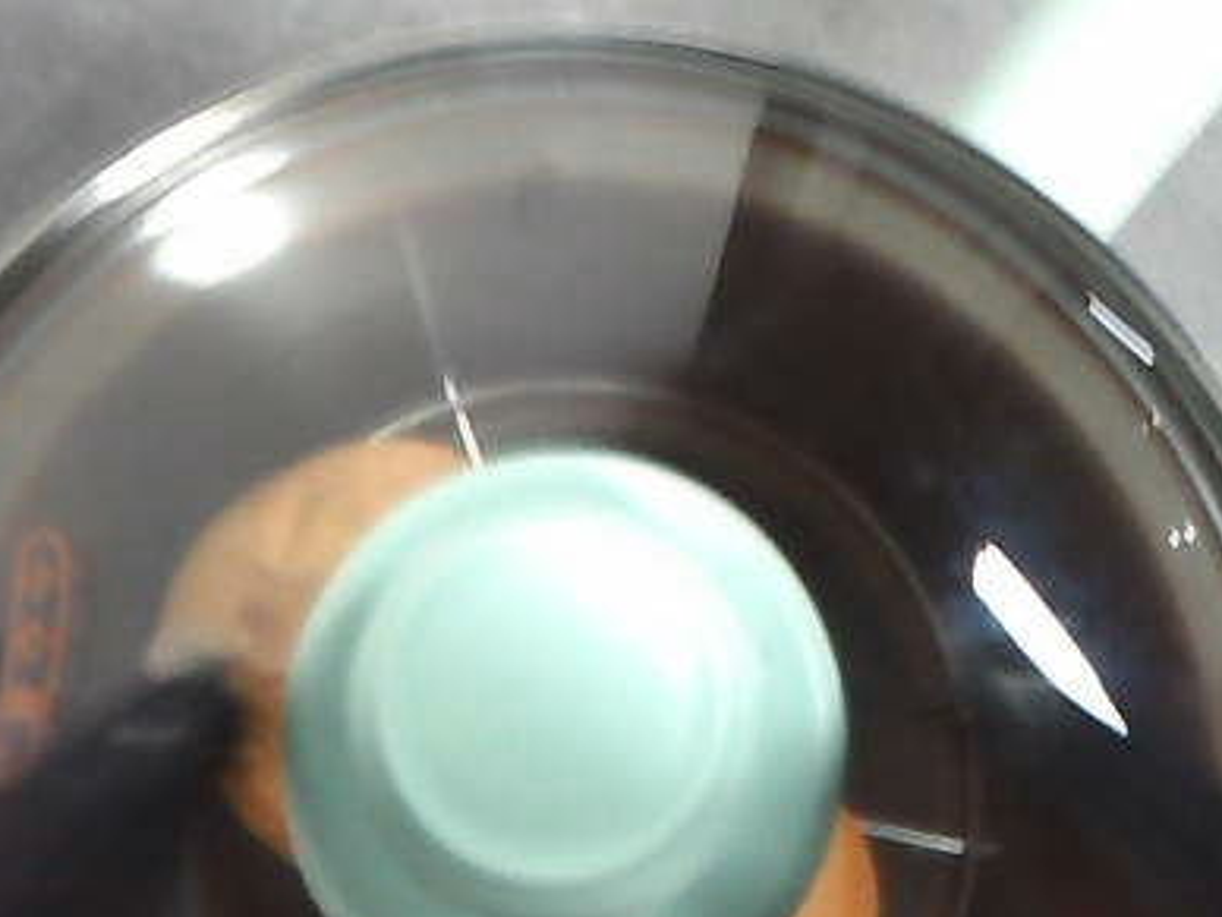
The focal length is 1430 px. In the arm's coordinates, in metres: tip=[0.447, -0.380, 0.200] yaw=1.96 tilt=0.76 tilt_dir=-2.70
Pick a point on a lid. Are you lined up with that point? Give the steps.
Lid: at (599, 420)
Going straight down, the gripper lands at: (611, 695)
Offset right in the image ≈ -0.004 m
Offset up in the image ≈ 0.041 m
Image right, in the arm's axes = (cos(yaw), sin(yaw)) = (cos(1.96), sin(1.96)) = (-0.379, 0.925)
Image up, in the arm's axes = (-sin(yaw), cos(yaw)) = (-0.925, -0.379)
Move = offset right * image right + offset up * image up = -0.004 * (-0.379, 0.925) + 0.041 * (-0.925, -0.379) = (-0.036, -0.019) m
Goal = tip + move = (0.447, -0.380) + (-0.036, -0.019) = (0.411, -0.399) m
Distance to move = sqrt((-0.036)^2 + (-0.019)^2) = 0.041 m
Lined up (within 0.02 m)? 0.041 >= 0.02, so no
